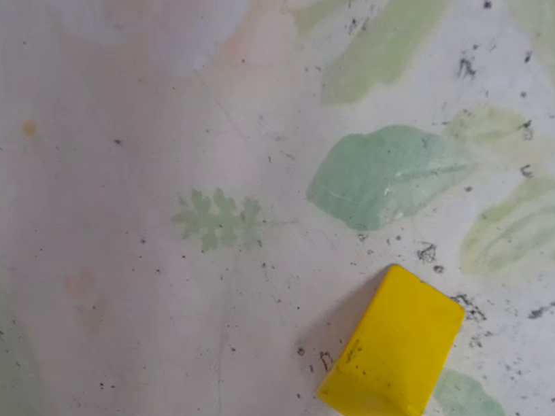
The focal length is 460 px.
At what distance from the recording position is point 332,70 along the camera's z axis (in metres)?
0.152

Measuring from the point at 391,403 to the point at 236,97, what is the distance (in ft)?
0.348

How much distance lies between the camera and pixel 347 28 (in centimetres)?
14.9

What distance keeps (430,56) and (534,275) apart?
0.237ft

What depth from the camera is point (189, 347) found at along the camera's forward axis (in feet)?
0.587

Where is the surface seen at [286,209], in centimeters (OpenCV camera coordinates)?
(0.4, 0.1, 16.1)

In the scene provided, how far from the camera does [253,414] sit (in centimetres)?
17.3

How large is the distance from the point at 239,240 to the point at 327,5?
79 mm

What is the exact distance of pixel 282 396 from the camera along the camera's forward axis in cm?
16.8

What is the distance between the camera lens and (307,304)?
16.2cm

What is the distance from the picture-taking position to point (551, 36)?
0.426 feet

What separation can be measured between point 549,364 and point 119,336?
160mm

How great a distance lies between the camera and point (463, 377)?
145mm

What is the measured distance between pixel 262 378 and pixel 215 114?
3.60 inches

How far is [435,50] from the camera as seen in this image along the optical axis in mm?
141

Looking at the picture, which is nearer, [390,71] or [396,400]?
[396,400]

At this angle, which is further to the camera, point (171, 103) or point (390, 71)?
point (171, 103)

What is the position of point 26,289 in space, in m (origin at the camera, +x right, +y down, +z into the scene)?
(-0.103, 0.033, 0.202)

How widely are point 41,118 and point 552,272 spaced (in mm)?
191

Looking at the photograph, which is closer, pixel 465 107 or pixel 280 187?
pixel 465 107

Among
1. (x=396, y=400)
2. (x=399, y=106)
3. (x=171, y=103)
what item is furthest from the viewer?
(x=171, y=103)

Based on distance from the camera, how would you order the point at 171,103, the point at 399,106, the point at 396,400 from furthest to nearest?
the point at 171,103, the point at 399,106, the point at 396,400

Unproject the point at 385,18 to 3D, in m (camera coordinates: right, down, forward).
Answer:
(0.034, -0.054, 0.145)
